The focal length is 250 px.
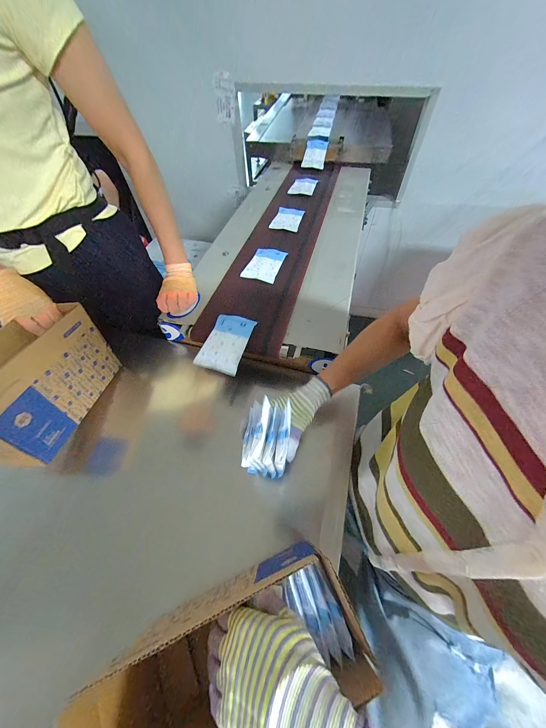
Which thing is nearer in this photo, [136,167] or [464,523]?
[464,523]

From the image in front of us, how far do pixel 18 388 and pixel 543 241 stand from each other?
2.030ft

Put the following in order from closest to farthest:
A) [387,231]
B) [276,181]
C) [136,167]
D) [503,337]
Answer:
[503,337] → [136,167] → [276,181] → [387,231]

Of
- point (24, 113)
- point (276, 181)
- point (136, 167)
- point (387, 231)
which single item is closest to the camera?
point (24, 113)

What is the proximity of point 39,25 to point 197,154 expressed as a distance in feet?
3.60

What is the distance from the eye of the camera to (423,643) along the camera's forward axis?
35.4 centimetres

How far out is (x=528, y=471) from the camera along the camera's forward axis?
0.17 meters

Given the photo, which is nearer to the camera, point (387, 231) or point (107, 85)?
point (107, 85)

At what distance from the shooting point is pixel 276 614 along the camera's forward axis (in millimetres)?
236

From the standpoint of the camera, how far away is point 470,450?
20.4 centimetres

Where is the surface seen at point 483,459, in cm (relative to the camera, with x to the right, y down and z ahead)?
(16.6, 7.5, 19.6)

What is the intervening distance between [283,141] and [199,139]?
48.1 cm

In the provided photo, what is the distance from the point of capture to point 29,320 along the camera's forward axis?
455mm

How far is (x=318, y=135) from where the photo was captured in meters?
1.02

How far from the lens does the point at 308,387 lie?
1.471 feet

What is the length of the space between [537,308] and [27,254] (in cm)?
71.8

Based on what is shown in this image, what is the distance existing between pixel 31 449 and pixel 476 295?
2.029 ft

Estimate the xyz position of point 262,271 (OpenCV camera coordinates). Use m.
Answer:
(-0.028, -0.234, 0.628)

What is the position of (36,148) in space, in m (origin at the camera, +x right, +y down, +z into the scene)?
(-0.362, -0.330, 0.382)

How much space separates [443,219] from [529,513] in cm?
159.4

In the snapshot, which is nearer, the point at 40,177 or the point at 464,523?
the point at 464,523

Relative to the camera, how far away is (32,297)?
0.46 metres

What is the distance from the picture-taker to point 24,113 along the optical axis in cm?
36.2
